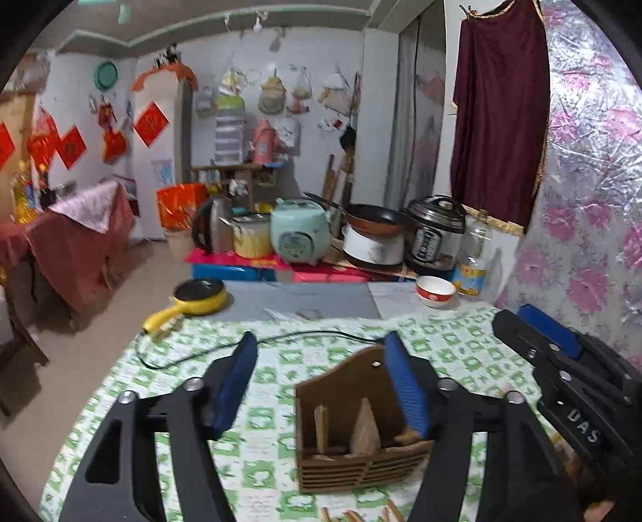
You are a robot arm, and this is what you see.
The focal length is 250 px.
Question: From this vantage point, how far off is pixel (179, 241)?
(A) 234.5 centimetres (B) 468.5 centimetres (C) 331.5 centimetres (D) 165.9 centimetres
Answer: (D)

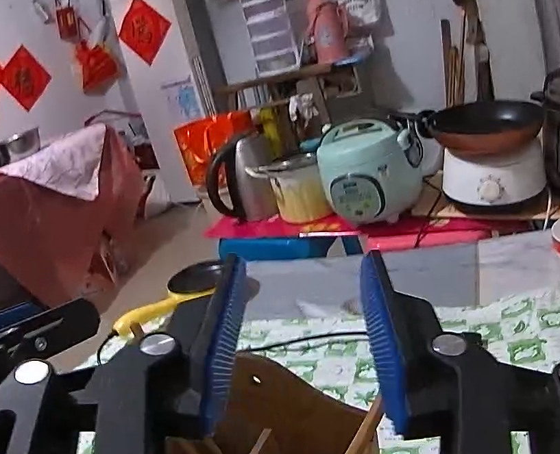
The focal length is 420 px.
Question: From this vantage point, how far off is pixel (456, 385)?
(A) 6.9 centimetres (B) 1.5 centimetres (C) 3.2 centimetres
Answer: (A)

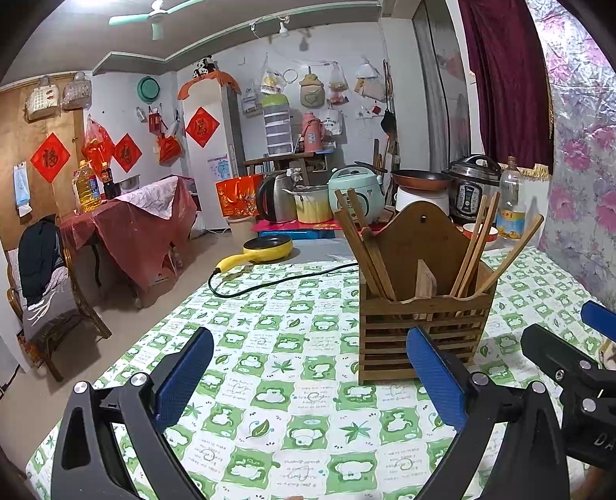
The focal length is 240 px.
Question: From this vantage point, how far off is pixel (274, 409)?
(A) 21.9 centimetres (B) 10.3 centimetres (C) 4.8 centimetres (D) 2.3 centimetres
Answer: (A)

